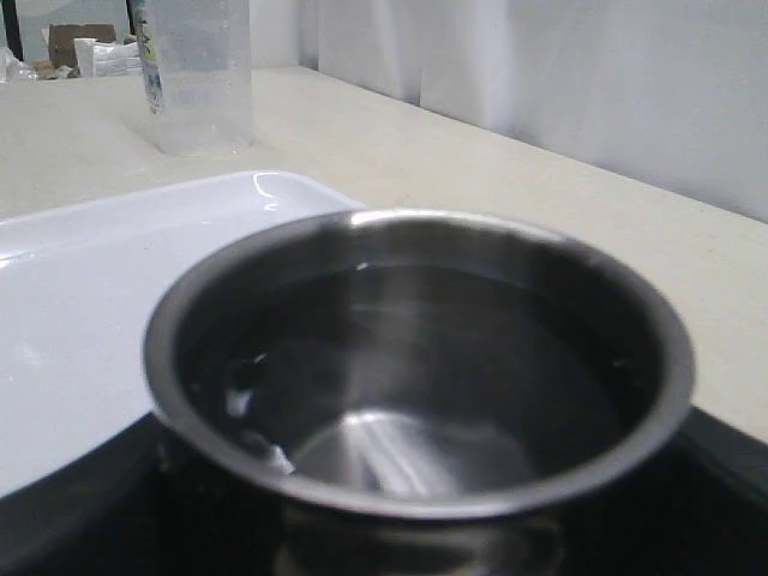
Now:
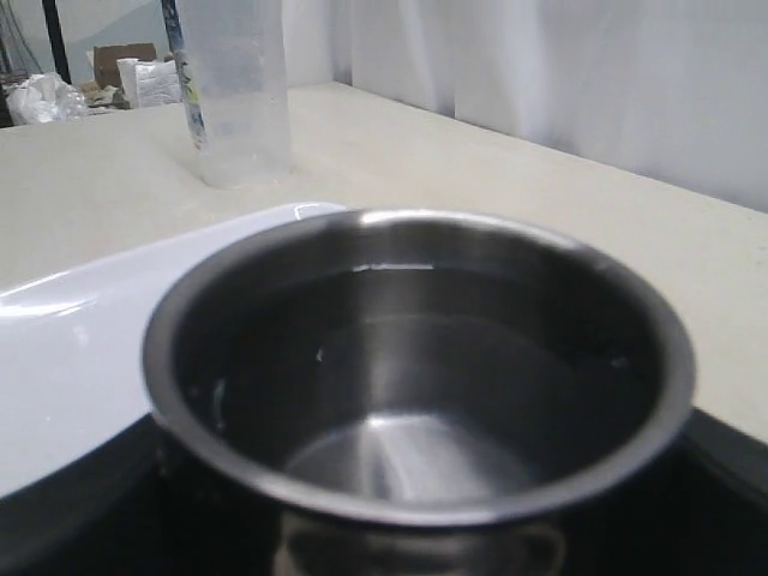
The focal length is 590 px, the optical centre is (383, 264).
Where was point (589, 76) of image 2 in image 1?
[554, 68]
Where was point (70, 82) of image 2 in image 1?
[22, 59]
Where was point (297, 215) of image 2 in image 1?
[256, 184]
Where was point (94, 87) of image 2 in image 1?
[47, 65]
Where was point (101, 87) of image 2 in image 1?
[55, 66]
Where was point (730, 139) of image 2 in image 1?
[686, 135]
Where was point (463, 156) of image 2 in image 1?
[427, 141]
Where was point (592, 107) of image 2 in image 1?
[555, 100]
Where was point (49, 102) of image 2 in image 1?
[0, 78]
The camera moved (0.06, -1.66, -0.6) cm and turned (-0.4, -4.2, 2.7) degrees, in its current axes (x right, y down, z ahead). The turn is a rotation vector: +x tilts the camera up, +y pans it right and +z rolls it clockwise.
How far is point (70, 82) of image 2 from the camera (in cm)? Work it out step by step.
Match in image 1: (22, 59)
Lens distortion: small
Corrected for the turn = (22, 59) rotated by (0.4, 4.2, -2.7) degrees = (69, 78)
Shift in y = 78 - 82 = -4 px, too small to triangulate
Estimated depth ≈ 347.0 cm
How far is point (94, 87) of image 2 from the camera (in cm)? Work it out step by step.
Match in image 1: (47, 65)
Lens distortion: small
Corrected for the turn = (47, 65) rotated by (0.4, 4.2, -2.7) degrees = (93, 83)
Shift in y = 83 - 87 = -4 px, too small to triangulate
Estimated depth ≈ 327.2 cm
